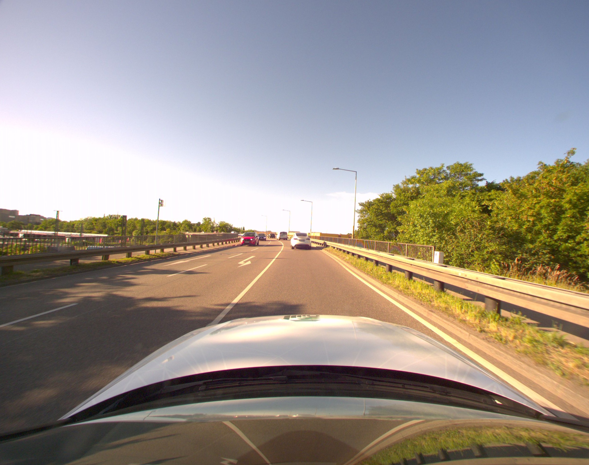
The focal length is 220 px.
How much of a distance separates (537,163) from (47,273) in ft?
68.9

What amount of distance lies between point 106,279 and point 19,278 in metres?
2.47

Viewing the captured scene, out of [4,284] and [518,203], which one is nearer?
[4,284]

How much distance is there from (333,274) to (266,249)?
517 inches

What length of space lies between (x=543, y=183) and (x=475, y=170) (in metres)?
14.0

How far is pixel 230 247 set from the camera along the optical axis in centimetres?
2315

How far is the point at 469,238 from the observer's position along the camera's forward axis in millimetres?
8273

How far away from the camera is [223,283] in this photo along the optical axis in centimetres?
670

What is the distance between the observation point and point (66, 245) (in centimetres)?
1115

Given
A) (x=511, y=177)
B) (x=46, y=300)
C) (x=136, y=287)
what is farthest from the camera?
(x=511, y=177)

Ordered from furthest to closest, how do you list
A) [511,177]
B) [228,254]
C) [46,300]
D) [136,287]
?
1. [511,177]
2. [228,254]
3. [136,287]
4. [46,300]

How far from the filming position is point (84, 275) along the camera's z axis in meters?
7.86

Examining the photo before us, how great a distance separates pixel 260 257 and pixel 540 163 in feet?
50.3

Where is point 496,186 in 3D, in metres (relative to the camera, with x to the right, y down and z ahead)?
(18.69, -4.22, 20.86)

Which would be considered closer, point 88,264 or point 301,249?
point 88,264

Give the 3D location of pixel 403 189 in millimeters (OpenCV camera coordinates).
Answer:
(10279, -4011, 21538)

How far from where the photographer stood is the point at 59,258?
8.19m

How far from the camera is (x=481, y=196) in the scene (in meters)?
17.2

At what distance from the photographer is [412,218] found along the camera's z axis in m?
12.1

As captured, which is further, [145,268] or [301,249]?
[301,249]

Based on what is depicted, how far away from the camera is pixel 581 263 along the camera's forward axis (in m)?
8.17

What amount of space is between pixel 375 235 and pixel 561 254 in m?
12.2

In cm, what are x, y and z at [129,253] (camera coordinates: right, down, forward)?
(-901, 120, 1172)
